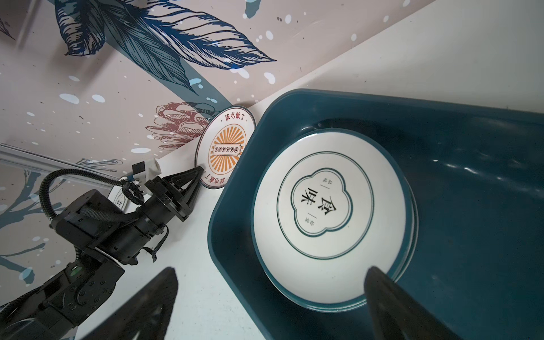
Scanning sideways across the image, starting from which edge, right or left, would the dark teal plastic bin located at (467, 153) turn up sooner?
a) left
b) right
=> b
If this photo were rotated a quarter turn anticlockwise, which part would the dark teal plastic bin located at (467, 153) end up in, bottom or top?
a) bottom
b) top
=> b
